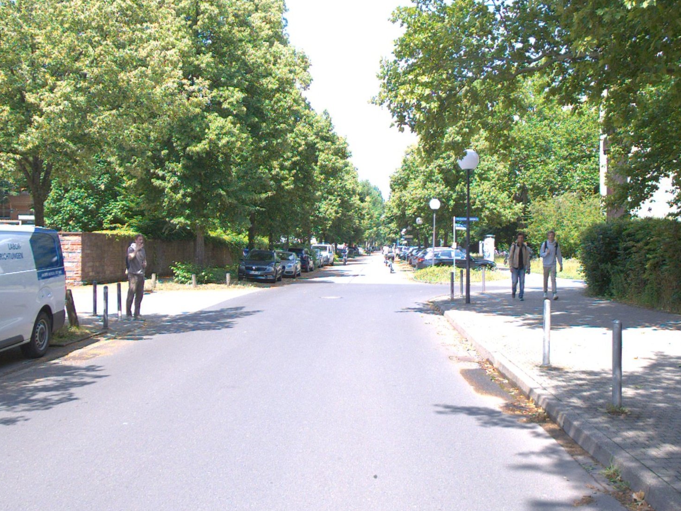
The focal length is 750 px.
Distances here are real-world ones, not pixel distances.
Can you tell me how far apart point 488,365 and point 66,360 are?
6.12 m

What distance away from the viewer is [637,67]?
556 inches

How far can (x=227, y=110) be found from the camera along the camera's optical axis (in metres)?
29.1

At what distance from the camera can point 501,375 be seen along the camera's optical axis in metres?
9.96

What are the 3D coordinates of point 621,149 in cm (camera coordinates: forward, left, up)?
(2740, -1023, 368)

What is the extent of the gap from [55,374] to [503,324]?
8242mm

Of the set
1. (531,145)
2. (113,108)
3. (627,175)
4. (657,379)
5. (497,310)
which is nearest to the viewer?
(657,379)

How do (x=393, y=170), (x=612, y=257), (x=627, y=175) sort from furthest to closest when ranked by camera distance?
1. (x=393, y=170)
2. (x=627, y=175)
3. (x=612, y=257)

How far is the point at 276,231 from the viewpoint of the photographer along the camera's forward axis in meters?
43.0

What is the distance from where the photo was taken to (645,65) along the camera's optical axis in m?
13.6

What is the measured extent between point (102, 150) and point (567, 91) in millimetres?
10465

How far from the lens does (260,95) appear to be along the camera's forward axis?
32399 mm

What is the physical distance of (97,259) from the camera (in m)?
30.1

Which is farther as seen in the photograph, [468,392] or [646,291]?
[646,291]

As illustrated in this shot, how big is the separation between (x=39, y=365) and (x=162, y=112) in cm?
669

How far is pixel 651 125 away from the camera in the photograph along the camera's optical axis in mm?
25016

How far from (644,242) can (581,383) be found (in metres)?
12.2

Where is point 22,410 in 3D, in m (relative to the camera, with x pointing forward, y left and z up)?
(7.55, 3.19, -1.49)

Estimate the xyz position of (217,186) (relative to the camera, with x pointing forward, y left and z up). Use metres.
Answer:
(29.90, 4.88, 2.62)

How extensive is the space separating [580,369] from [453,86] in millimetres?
7844

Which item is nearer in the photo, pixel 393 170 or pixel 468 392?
pixel 468 392

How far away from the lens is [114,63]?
40.2 feet

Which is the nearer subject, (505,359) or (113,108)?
(505,359)
